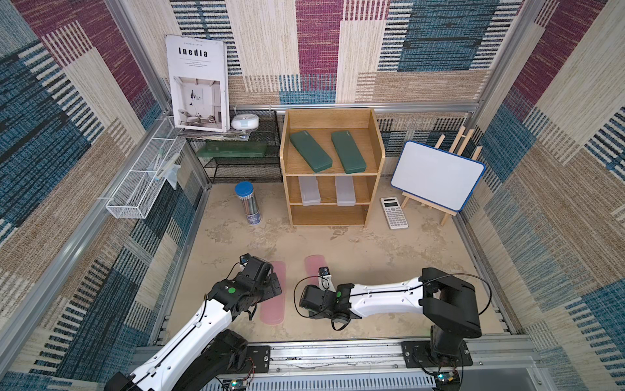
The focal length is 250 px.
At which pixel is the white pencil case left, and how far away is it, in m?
(310, 191), 0.933 m
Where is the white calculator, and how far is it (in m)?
(394, 214), 1.076 m
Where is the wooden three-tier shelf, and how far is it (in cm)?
(327, 159), 81.6 cm
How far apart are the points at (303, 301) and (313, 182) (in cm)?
45.8
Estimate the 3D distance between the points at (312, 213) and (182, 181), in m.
0.574
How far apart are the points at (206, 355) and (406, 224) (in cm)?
83.5
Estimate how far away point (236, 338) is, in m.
0.668
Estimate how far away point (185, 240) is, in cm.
107.9
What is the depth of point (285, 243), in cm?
101.7
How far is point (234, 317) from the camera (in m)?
0.557
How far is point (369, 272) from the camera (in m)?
0.926
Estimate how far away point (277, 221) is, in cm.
108.3
